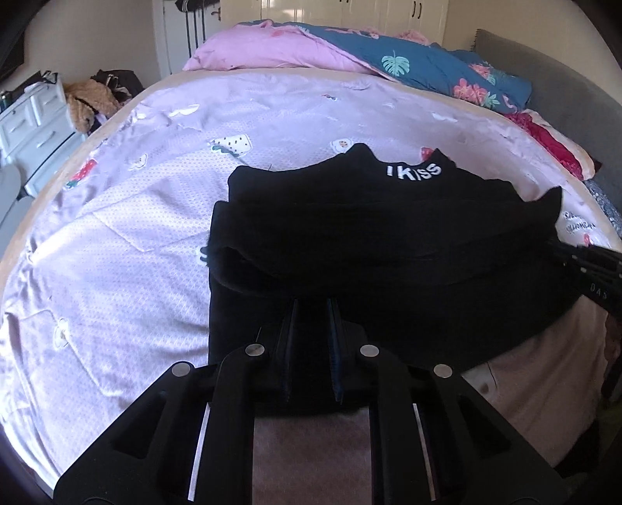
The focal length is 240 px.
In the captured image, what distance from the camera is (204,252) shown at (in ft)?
0.61

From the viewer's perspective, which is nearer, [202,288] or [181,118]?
[202,288]

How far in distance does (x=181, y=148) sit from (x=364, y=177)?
0.25 metres

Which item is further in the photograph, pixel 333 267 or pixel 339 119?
pixel 339 119

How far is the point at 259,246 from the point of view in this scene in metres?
0.15

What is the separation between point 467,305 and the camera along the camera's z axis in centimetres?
15.3

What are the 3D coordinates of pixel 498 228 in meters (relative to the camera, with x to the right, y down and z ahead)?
(0.197, -0.020, 0.194)

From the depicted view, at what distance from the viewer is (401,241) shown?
17.6 cm

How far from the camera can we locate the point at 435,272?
0.17m

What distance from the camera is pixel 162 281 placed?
166 millimetres

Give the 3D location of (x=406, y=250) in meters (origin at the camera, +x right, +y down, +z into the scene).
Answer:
(0.073, 0.002, 0.172)

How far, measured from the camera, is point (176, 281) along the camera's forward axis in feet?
0.55

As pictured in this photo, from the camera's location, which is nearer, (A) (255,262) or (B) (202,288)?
(A) (255,262)

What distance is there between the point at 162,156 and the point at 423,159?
37.4 centimetres

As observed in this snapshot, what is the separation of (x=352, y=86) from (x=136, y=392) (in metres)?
0.69

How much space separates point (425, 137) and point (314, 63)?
73.9cm

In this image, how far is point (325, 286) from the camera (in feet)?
0.49
